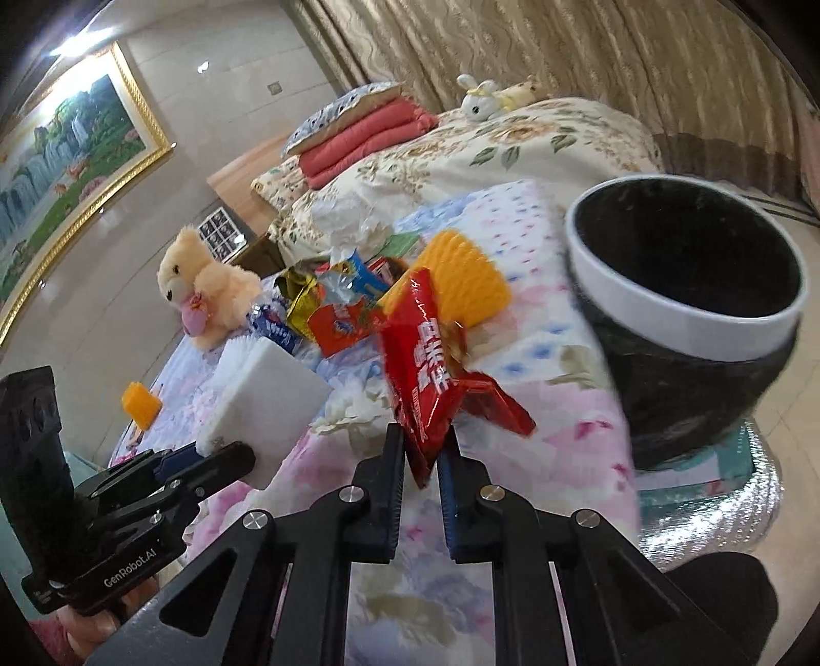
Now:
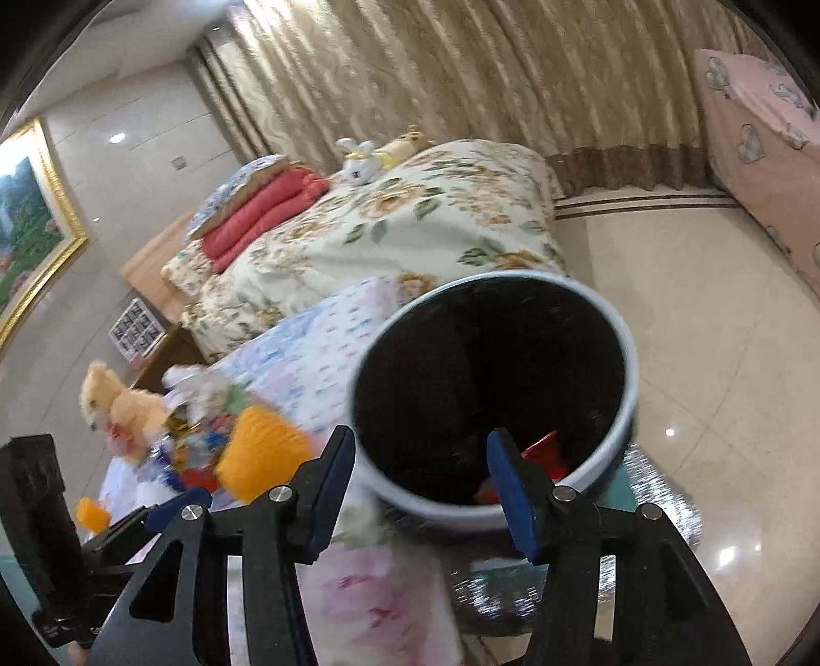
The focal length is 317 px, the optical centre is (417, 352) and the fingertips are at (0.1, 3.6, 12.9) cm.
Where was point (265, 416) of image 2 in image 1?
[465, 242]
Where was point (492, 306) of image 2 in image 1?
[672, 205]
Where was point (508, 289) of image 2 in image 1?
[688, 193]
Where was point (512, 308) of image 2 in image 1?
[688, 210]
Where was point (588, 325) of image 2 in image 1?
[753, 236]
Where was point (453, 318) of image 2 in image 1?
[639, 208]
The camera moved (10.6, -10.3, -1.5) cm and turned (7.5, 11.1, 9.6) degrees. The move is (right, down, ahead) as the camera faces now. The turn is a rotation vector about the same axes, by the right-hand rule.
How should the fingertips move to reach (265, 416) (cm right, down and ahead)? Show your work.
Same point in image 1: (465, 242)
Lens distortion: too large to triangulate
Depth by eye ≈ 23.4 cm
Right of the camera ≈ -12.4 cm
Down from the camera ≈ 5.3 cm
From the fingertips = (right, down, depth) − fingertips = (-12.4, 5.3, 23.4) − (0.1, 3.6, 12.9) = (-12.5, 1.7, 10.5) cm
Is that point where the fingertips would close? no
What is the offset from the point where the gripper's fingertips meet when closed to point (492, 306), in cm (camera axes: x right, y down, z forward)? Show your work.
Same point in image 1: (672, 205)
Lens distortion: too large to triangulate
Depth by eye ≈ 27.5 cm
Right of the camera ≈ 6.7 cm
Down from the camera ≈ -4.1 cm
From the fingertips = (right, down, depth) − fingertips = (6.7, -4.1, 27.5) − (0.1, 3.6, 12.9) = (6.6, -7.7, 14.6) cm
Is that point where the fingertips would close? no
